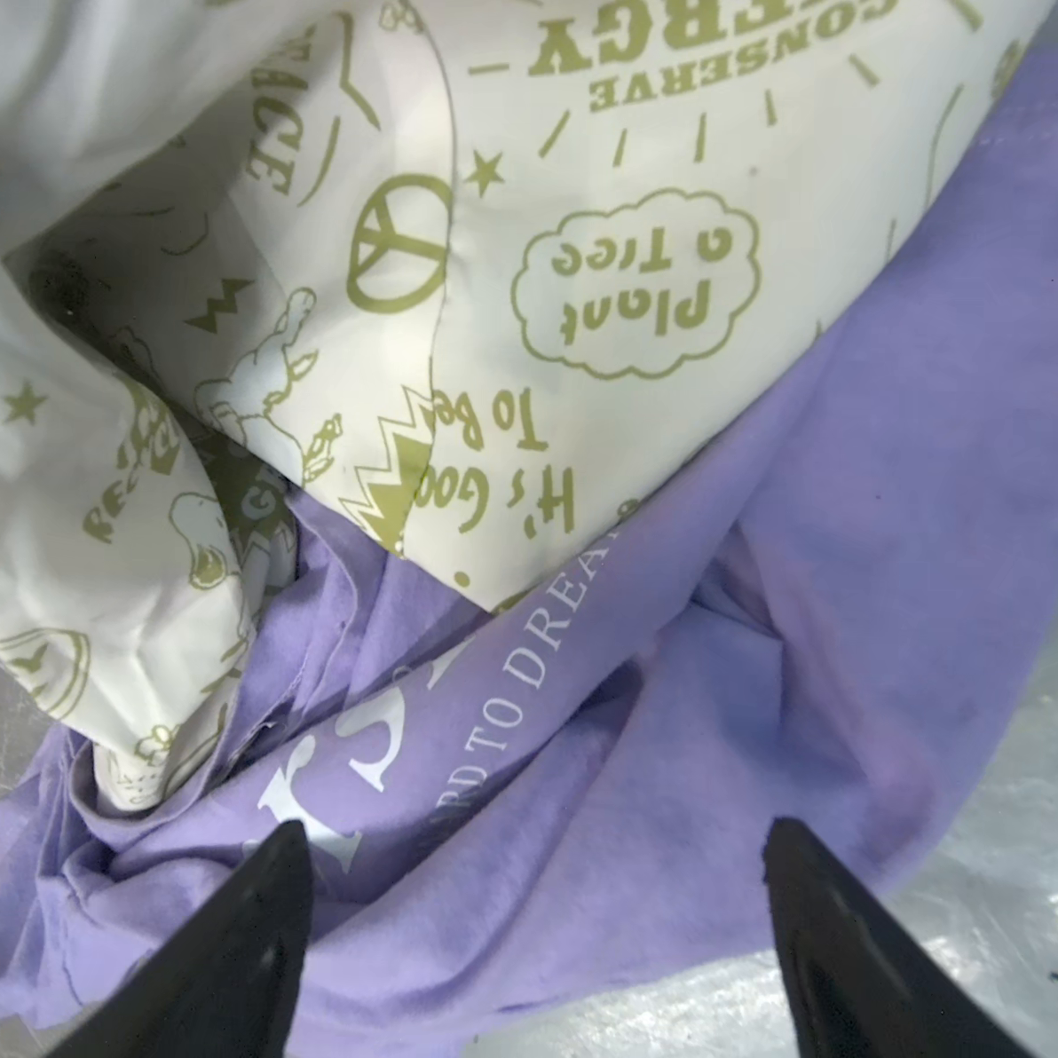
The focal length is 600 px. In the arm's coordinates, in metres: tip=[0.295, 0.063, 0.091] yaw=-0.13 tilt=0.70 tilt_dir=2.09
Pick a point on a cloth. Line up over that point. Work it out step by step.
Cloth: pixel (774, 652)
Spot straight below the gripper: (610, 775)
Gap right in the image: about 0.031 m
Gap up in the image: about 0.022 m
Image right, in the arm's axes = (cos(yaw), sin(yaw)) = (cos(-0.13), sin(-0.13)) = (0.992, -0.130)
Image up, in the arm's axes = (-sin(yaw), cos(yaw)) = (0.130, 0.992)
Move = gap right * image right + gap up * image up = 0.031 * (0.992, -0.130) + 0.022 * (0.130, 0.992) = (0.034, 0.018) m
New position = tip + move = (0.295, 0.063) + (0.034, 0.018) = (0.329, 0.081) m
Distance to move = sqrt(0.034^2 + 0.018^2) = 0.038 m
Already lined up (within 0.02 m)? 0.038 >= 0.02, so no
